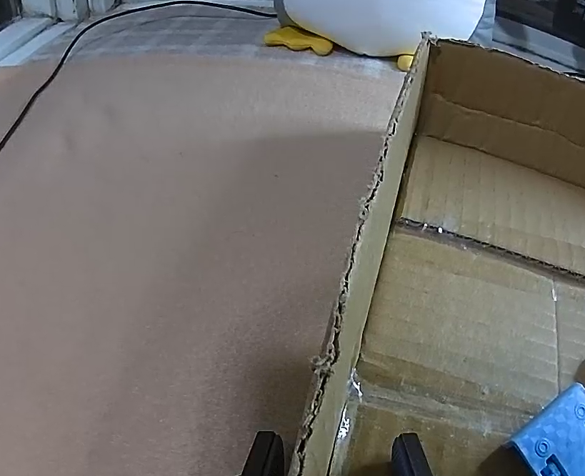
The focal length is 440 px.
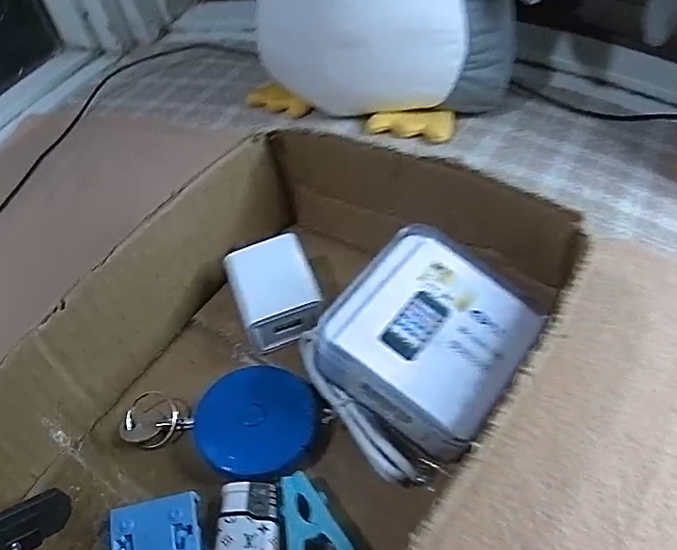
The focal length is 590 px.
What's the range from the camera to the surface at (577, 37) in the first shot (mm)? approx. 387 mm
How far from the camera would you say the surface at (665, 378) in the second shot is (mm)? approx. 230 mm
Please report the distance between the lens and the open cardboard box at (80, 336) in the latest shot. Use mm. approx. 238 mm
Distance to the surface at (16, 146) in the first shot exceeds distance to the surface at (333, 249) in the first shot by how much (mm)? approx. 63 mm
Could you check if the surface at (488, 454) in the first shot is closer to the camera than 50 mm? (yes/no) no
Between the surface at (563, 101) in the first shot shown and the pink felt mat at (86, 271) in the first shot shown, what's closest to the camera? the pink felt mat at (86, 271) in the first shot shown
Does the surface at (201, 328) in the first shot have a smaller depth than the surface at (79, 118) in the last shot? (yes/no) yes
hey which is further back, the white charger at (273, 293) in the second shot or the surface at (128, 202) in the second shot the surface at (128, 202) in the second shot
